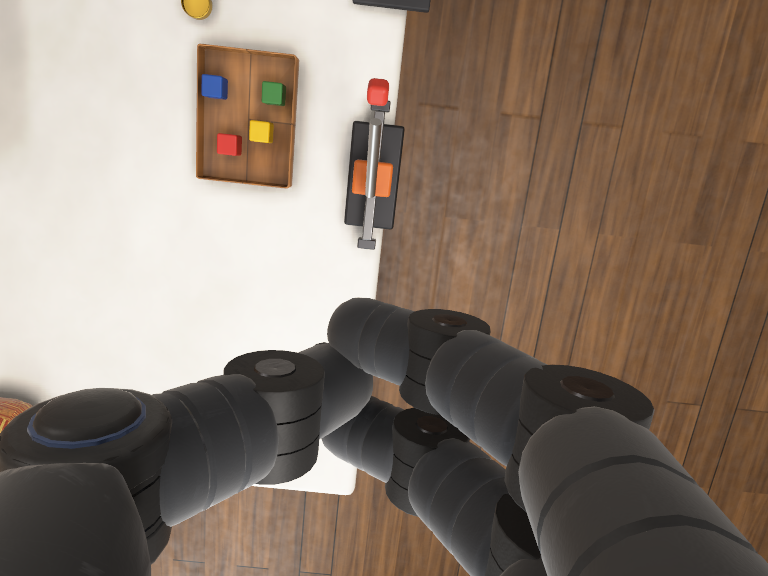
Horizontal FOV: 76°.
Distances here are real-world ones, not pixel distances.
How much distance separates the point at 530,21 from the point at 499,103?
26.5cm

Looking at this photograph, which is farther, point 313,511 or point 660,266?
point 313,511

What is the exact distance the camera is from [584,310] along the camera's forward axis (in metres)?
1.866

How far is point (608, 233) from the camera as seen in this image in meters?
1.789

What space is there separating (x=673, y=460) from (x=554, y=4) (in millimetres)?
1860

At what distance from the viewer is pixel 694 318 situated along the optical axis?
1871mm

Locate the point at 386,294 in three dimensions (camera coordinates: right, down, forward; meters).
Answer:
(0.009, 0.024, 1.857)

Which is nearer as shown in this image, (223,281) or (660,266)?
(223,281)

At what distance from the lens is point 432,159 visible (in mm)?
1726

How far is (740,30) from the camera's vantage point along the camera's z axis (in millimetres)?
1611

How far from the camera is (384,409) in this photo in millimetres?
141

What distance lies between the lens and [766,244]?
179.5 centimetres

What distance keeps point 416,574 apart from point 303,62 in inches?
84.16

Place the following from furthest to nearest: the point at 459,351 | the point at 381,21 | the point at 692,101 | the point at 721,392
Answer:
the point at 721,392
the point at 692,101
the point at 381,21
the point at 459,351

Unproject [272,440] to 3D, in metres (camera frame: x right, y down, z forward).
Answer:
(-0.024, 0.033, 0.108)

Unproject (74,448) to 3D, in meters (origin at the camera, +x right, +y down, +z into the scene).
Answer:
(-0.050, 0.026, 0.081)

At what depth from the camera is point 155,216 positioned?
3.301ft

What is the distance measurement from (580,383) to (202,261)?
1.026 metres

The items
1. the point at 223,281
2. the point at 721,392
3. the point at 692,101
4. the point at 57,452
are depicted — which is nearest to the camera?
the point at 57,452

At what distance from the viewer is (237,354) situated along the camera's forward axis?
1084mm

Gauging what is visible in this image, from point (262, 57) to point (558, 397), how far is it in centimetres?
98.2

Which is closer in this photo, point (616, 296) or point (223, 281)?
point (223, 281)

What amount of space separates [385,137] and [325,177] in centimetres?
14.3
